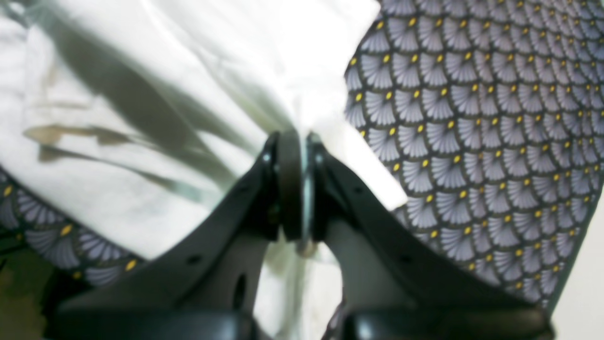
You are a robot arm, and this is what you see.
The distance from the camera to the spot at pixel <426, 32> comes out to 21.0 cm.
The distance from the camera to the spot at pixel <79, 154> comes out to 13.4 cm.
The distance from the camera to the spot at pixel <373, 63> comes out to 19.6 cm.
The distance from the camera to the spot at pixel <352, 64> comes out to 19.1 cm.
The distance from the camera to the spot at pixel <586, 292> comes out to 24.2 cm.
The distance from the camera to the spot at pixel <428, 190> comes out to 20.3 cm.
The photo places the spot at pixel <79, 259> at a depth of 14.0 cm.
